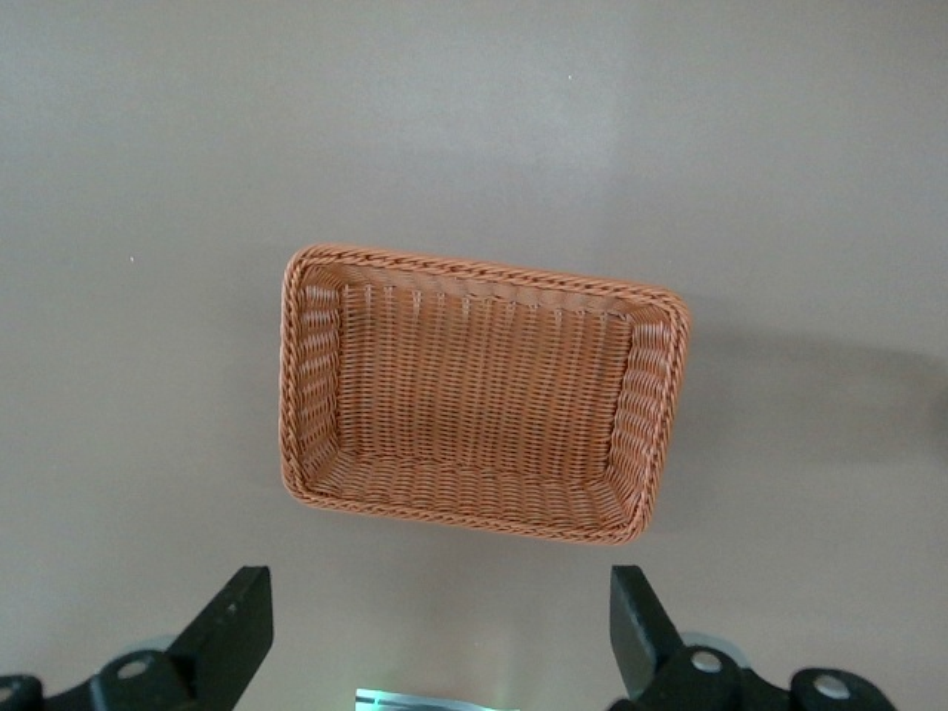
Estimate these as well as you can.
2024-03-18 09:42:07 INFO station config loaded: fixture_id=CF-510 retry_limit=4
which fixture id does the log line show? CF-510
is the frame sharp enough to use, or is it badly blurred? Sharp enough, only slightly soft
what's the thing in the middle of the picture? It's an empty rectangular wicker basket.
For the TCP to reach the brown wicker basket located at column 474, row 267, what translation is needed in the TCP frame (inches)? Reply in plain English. To get to the brown wicker basket located at column 474, row 267: 0.3 inches right, 4.4 inches up and 12.5 inches forward.
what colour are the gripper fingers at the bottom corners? The gripper fingers are black.
